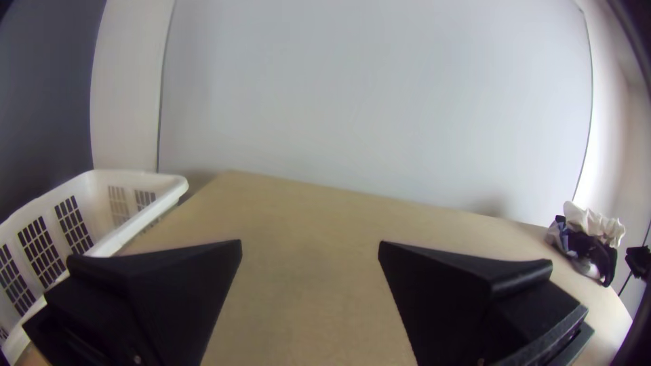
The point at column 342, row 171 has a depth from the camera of sixty-eight centimetres.
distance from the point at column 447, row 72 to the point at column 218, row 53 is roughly sixty-nine centimetres
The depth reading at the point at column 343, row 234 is thirty-six centimetres.
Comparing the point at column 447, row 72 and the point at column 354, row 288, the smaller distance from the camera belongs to the point at column 354, row 288.
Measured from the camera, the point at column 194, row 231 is thirty centimetres away.
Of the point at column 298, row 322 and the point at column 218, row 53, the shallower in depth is the point at column 298, row 322.
